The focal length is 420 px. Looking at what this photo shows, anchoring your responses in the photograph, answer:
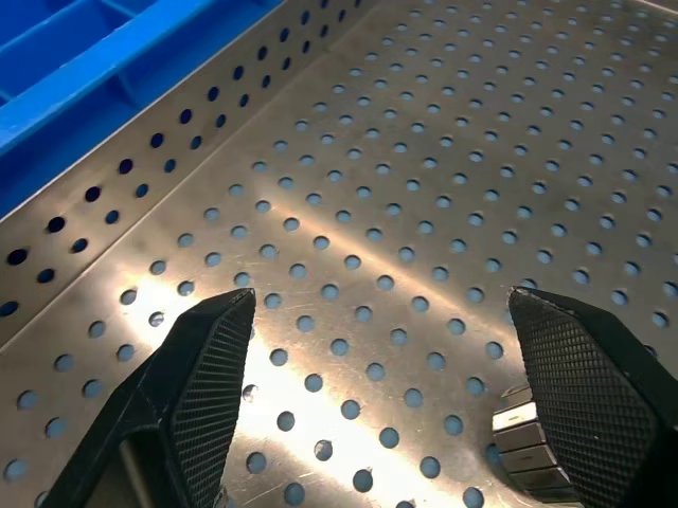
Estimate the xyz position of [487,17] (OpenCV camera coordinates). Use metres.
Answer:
(0.108, -0.164, 0.288)

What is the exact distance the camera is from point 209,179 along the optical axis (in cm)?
21.4

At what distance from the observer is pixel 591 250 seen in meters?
0.21

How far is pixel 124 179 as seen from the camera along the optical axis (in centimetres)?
17.5

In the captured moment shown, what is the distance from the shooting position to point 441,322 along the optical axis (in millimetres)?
186

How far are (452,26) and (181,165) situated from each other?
20.7 cm

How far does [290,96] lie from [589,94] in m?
0.18

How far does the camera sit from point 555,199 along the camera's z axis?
0.716 feet

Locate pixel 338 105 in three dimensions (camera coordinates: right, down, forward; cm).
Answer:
(0.3, -8.6, 24.2)

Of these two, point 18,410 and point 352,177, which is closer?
point 18,410

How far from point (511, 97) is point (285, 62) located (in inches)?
5.44

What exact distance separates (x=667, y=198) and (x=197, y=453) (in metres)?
0.26

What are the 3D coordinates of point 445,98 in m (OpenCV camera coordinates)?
(0.068, -0.093, 0.251)

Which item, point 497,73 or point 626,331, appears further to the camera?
point 497,73

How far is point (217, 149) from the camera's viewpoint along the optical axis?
0.21 metres

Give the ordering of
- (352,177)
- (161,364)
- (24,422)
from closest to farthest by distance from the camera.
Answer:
(161,364), (24,422), (352,177)

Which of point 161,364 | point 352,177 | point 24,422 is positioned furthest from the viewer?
point 352,177

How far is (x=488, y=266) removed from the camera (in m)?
0.20

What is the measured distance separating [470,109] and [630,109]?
3.93 inches

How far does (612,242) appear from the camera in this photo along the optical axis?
207 millimetres

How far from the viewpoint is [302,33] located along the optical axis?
217 millimetres

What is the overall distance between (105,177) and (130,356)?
0.07 metres

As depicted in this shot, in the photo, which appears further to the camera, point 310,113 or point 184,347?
point 310,113
